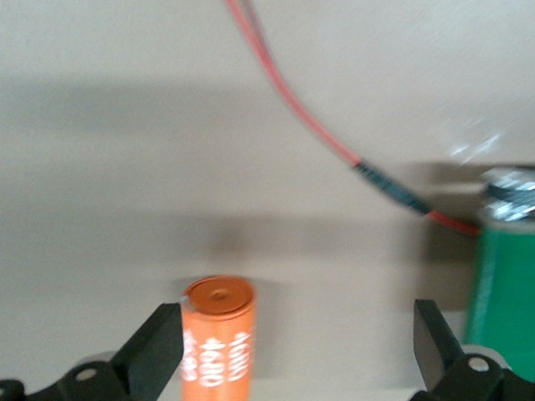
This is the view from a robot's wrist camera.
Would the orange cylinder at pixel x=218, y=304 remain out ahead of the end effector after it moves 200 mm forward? no
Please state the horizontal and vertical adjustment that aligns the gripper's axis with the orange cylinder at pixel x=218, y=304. left by 6 cm, down by 3 cm
